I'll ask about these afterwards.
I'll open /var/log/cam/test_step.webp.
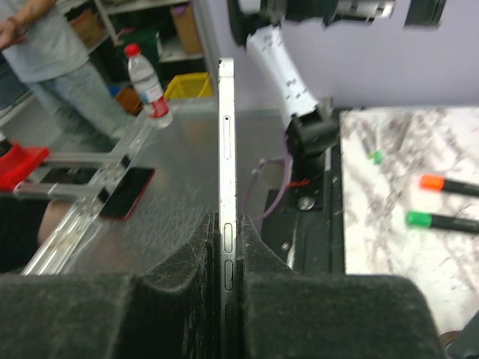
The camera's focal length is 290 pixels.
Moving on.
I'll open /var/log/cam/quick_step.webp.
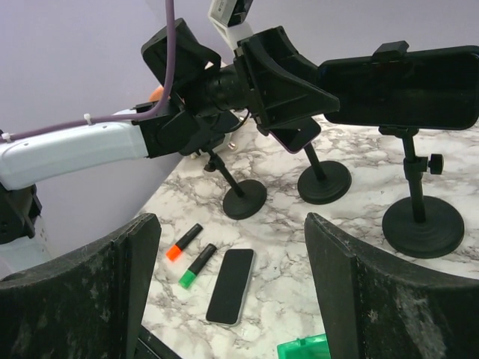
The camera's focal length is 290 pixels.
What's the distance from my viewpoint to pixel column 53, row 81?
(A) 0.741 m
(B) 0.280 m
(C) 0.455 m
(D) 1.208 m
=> (A) 0.741 m
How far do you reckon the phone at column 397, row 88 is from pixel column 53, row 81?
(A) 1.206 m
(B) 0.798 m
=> (B) 0.798 m
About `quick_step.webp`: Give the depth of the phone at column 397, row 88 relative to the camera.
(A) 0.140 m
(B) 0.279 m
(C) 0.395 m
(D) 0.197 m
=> (B) 0.279 m
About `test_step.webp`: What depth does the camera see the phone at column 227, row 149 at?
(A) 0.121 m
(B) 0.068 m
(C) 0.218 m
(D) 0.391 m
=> (A) 0.121 m
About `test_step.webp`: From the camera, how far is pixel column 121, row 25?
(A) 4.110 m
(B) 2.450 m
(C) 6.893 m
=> (B) 2.450 m
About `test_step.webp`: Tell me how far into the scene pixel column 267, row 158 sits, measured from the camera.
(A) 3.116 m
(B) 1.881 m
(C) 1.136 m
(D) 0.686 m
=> (D) 0.686 m
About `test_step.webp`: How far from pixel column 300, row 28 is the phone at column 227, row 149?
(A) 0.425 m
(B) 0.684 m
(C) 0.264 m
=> (B) 0.684 m
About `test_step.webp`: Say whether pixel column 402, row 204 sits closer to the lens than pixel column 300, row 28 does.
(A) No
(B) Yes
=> (B) Yes
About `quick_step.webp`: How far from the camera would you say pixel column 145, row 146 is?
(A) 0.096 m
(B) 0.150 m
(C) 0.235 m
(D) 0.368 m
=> (D) 0.368 m
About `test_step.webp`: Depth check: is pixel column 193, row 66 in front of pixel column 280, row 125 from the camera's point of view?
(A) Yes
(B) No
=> (B) No
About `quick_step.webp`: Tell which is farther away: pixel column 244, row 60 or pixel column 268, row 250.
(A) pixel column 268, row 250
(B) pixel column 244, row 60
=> (A) pixel column 268, row 250
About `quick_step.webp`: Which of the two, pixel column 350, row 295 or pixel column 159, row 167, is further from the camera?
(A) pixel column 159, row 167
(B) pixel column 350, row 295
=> (A) pixel column 159, row 167
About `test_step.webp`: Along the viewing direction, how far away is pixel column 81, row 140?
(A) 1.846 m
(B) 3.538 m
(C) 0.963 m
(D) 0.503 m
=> (A) 1.846 m
